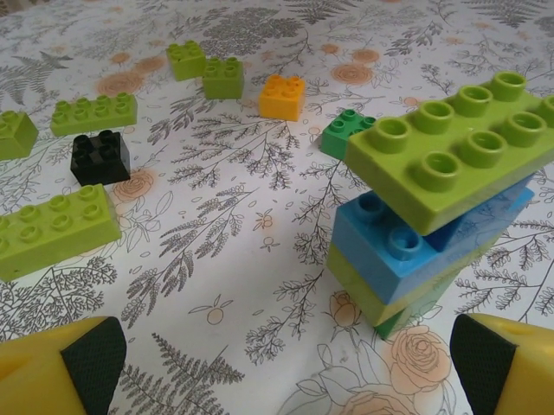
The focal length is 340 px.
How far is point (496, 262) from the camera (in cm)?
18.5
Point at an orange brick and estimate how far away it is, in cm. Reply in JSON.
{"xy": [282, 95], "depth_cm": 26.4}
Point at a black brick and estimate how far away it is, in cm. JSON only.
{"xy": [99, 157], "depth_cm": 22.2}
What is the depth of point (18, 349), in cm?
7.2
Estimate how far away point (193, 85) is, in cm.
31.3
